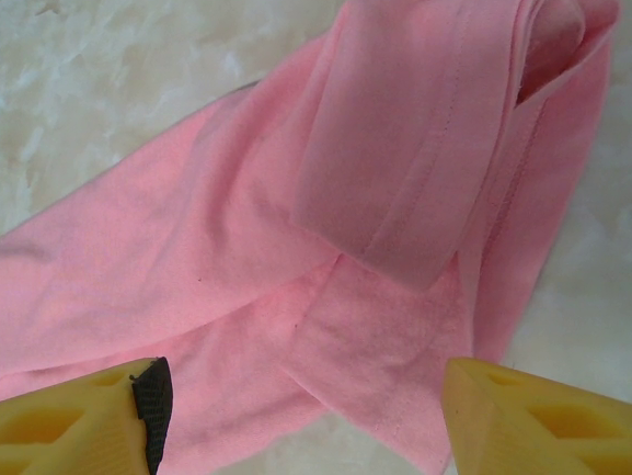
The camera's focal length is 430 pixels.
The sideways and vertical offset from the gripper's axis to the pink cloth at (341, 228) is 1.3 centimeters to the right and 0.3 centimeters up.
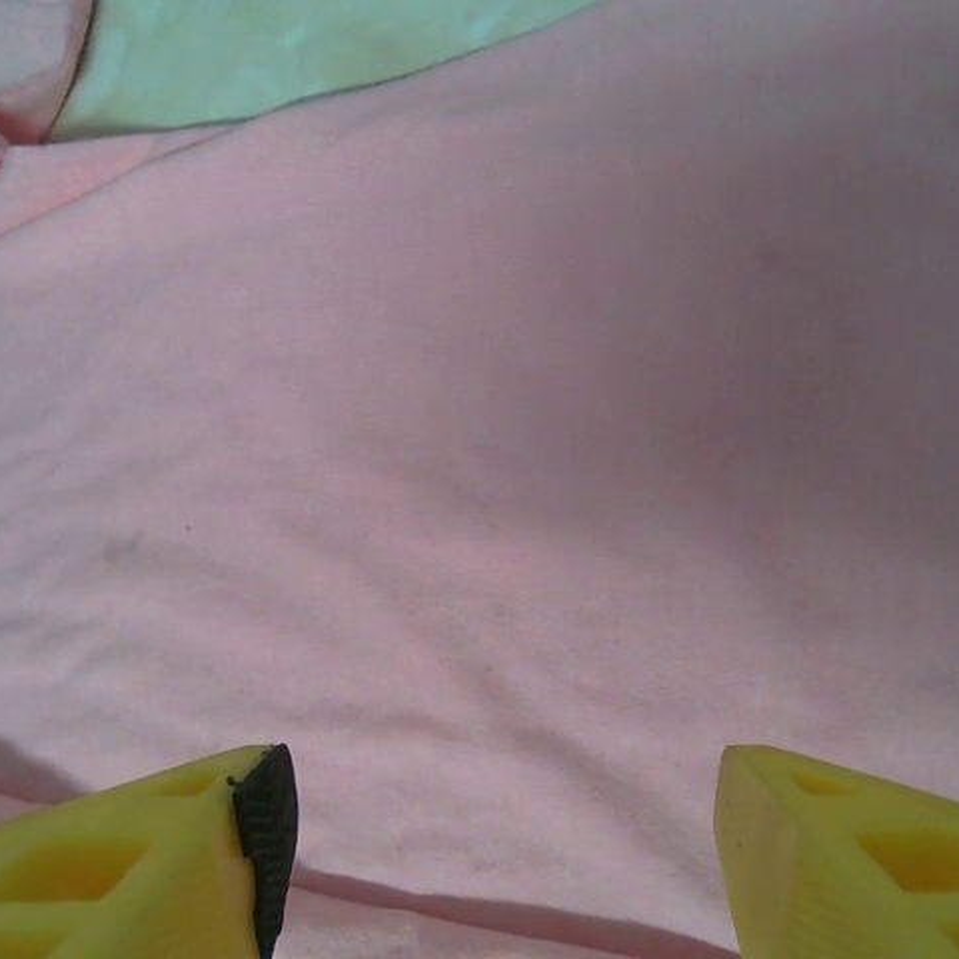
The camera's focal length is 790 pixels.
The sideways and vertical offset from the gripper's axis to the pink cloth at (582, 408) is 1.6 centimeters to the right and 1.9 centimeters up.
